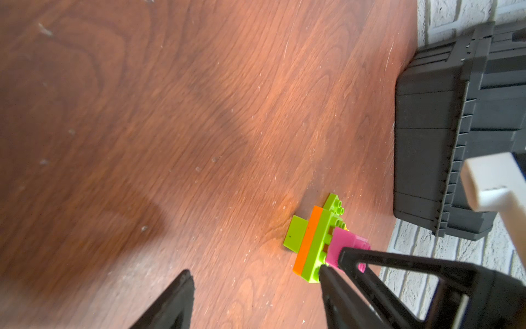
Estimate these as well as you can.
### Is the long lime green brick at pixel 331,221 still farther away than 3.1 cm along the line the tool tip is pointing? Format: JSON
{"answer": true}

### Exercise: find the lateral displacement from the fingertips to the orange lego block at pixel 316,211. Use cm. Format: JSON Positive means right.
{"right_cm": 5.8}

### Ignoring left-right and up-down, how far ahead of the fingers along the tool axis is the orange lego block at pixel 316,211, in cm? Format: JSON
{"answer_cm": 8.4}

